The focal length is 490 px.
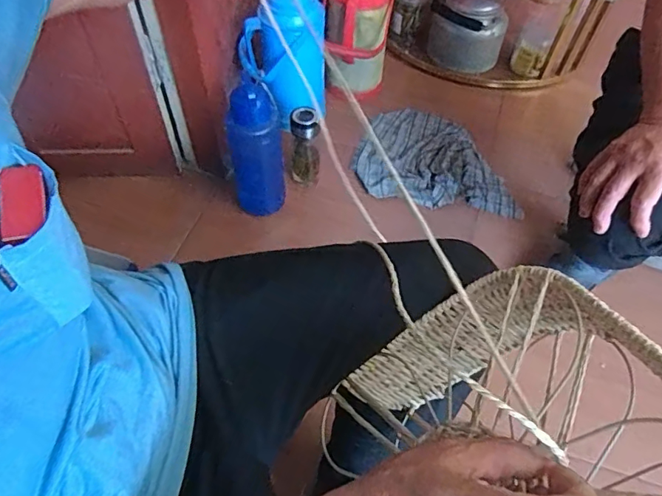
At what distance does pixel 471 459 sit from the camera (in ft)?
0.95

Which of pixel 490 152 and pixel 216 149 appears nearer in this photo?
pixel 216 149

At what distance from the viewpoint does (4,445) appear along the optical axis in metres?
0.29

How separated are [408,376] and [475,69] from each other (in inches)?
45.70

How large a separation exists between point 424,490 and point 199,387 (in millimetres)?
242

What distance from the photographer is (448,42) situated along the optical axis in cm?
142.0

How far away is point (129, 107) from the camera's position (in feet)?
3.31

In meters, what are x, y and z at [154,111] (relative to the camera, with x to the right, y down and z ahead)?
(-0.363, -0.282, 1.021)

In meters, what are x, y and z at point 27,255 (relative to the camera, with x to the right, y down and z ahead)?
(-0.174, 0.004, 0.286)

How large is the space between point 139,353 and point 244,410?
0.10 m

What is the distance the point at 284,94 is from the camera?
1.13 m

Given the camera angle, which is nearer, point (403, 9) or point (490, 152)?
point (490, 152)

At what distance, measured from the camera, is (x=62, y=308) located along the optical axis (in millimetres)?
329

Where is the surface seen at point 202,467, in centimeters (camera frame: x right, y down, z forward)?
(-10.8, 18.4, 41.5)

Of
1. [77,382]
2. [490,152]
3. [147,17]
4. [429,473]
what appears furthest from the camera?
[490,152]

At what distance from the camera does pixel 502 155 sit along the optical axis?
125.6 cm

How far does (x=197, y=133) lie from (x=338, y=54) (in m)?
0.39

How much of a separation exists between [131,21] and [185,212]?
0.39 metres

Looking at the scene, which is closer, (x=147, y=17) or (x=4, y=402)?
(x=4, y=402)

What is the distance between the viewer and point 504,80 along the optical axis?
4.501 ft

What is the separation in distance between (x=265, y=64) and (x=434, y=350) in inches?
33.15

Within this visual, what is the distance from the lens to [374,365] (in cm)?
49.5

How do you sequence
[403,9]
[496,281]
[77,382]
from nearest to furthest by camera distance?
1. [77,382]
2. [496,281]
3. [403,9]
